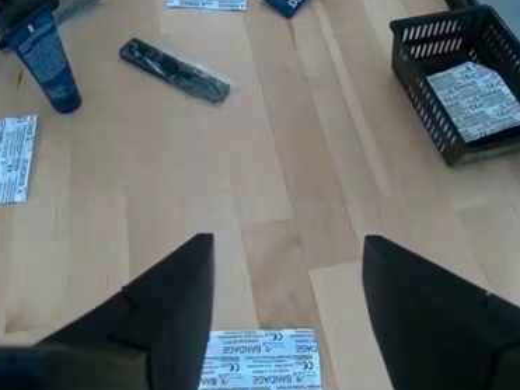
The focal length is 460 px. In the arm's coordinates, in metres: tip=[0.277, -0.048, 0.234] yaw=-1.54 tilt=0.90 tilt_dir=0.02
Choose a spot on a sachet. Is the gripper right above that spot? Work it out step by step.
Sachet: at (260, 369)
Spot straight below the gripper: (260, 385)
Offset right in the image: about -0.001 m
Offset up in the image: about 0.011 m
Image right, in the arm's axes = (cos(yaw), sin(yaw)) = (cos(-1.54), sin(-1.54)) = (0.031, -1.000)
Image up, in the arm's axes = (-sin(yaw), cos(yaw)) = (1.000, 0.031)
Move = offset right * image right + offset up * image up = -0.001 * (0.031, -1.000) + 0.011 * (1.000, 0.031) = (0.011, 0.001) m
New position = tip + move = (0.277, -0.048) + (0.011, 0.001) = (0.288, -0.047) m
Length of the move = sqrt(0.011^2 + 0.001^2) = 0.011 m
Lined up (within 0.02 m)? 0.011 < 0.02, so yes
